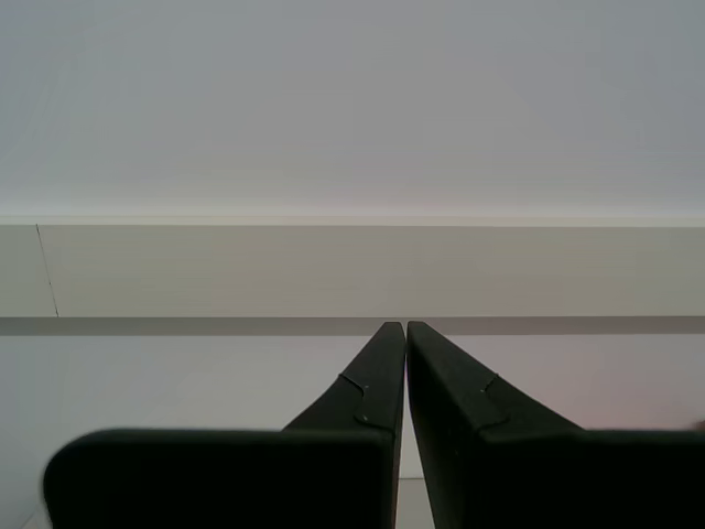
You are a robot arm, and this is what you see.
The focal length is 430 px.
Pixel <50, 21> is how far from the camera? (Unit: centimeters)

Approximately 38.1 centimeters.

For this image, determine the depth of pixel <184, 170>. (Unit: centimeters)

43.2 centimeters from the camera.

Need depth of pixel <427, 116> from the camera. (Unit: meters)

Its depth is about 0.424 meters.

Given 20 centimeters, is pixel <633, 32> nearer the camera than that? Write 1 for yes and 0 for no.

0

